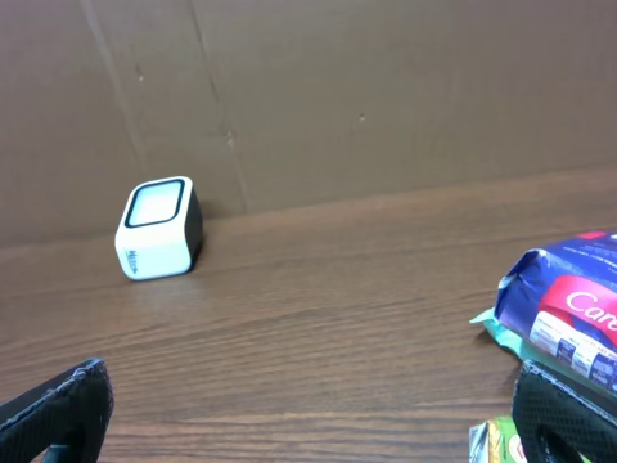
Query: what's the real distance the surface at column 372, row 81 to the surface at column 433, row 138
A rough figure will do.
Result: Approximately 5 inches
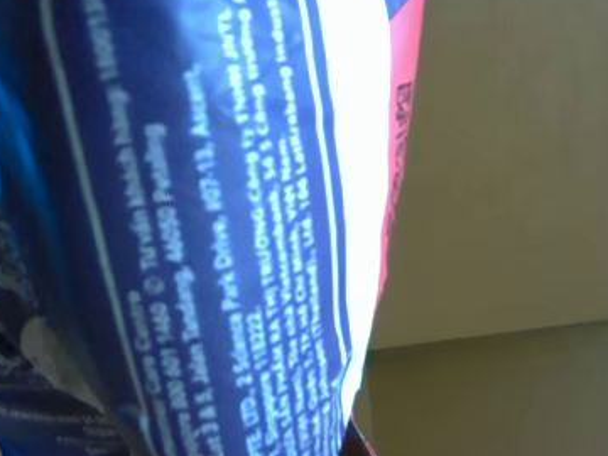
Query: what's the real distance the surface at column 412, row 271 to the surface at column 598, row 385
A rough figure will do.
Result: Approximately 15 inches
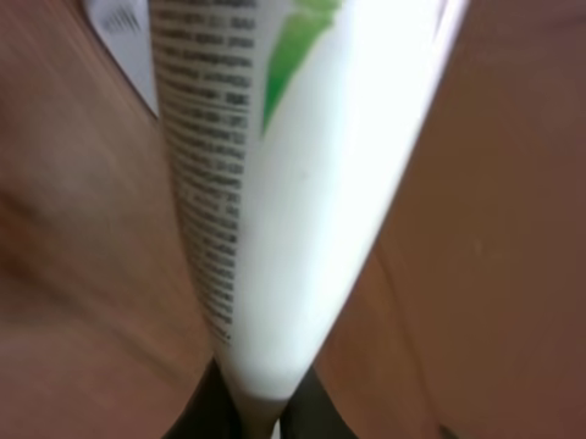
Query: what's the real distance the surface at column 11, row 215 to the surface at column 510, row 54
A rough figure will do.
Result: Approximately 12 inches
